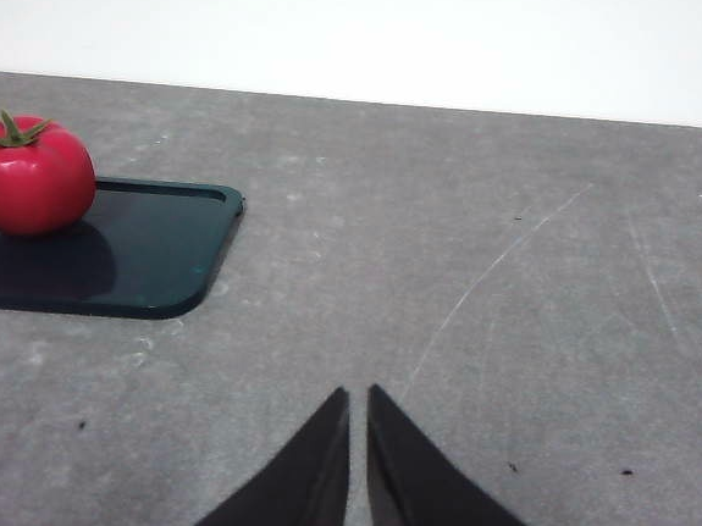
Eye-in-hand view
how far away is the tomato @ (26, 175) from the camera in this shot
A) 71.1 cm
B) 33.4 cm
B
From the camera, how far is the point at (382, 417)?
A) 14.5 cm
B) 10.3 cm
C) 20.5 cm
B
Work out whether the point at (445, 474) or the point at (654, 292) is the more distant one.
A) the point at (654, 292)
B) the point at (445, 474)
A
